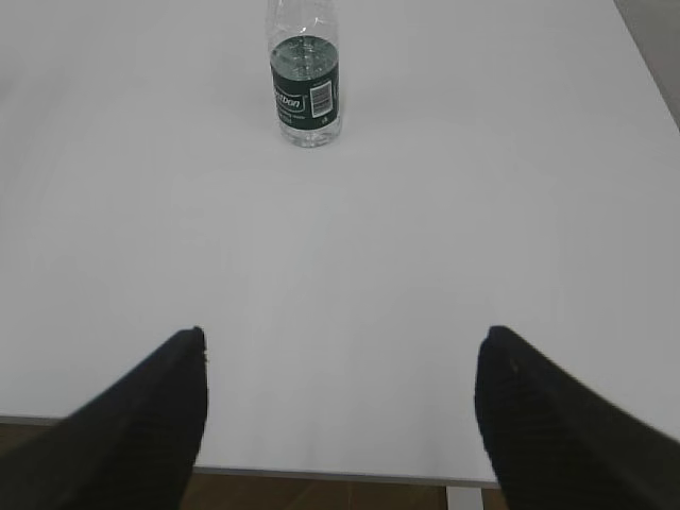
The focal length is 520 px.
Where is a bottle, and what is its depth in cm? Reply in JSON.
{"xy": [301, 26], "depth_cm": 40.2}
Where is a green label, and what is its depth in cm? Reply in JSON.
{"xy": [308, 106], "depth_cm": 44.9}
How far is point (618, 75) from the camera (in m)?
0.531
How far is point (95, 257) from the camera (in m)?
0.411
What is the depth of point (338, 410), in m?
0.336
